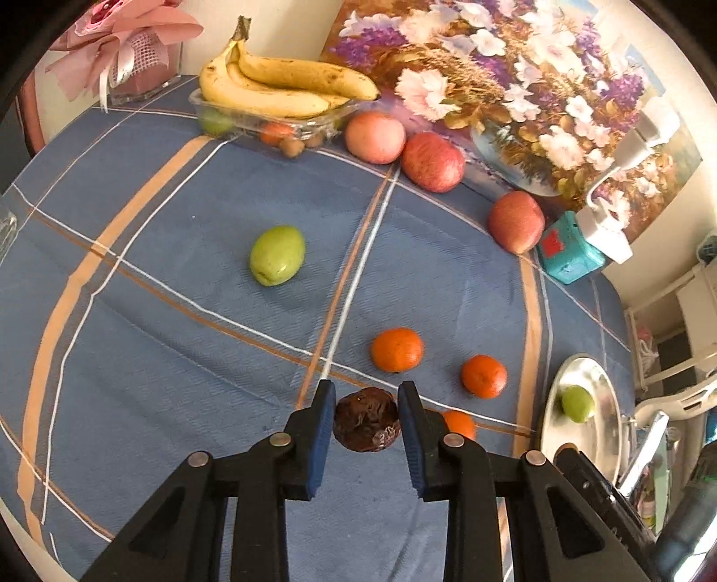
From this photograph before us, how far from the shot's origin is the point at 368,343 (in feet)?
0.685

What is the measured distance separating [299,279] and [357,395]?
11.7 centimetres

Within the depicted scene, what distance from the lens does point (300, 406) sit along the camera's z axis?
17.4 centimetres

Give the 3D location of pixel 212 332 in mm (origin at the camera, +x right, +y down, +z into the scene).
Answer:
(-105, 13, 172)

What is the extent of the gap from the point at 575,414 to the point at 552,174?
1.068ft

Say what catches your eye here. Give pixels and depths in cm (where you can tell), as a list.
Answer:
- teal box [569,250]: 29.7 cm
- green fruit [277,261]: 18.2 cm
- flower painting [515,76]
- pink bouquet [130,40]
- dark wrinkled fruit [366,420]: 11.6 cm

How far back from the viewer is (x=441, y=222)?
11.44 inches

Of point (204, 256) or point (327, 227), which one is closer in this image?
point (204, 256)

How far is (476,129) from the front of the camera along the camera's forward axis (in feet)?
0.926

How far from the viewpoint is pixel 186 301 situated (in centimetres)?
17.3

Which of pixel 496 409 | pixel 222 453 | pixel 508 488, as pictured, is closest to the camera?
pixel 508 488

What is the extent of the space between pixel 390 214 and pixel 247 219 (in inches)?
5.55

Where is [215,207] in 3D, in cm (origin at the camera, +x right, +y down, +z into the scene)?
(-13.3, -9.6, 21.0)

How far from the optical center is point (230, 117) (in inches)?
8.52

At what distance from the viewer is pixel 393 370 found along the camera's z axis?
0.620 feet

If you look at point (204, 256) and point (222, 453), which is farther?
point (204, 256)

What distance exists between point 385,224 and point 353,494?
23.5 centimetres

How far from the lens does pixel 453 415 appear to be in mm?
181
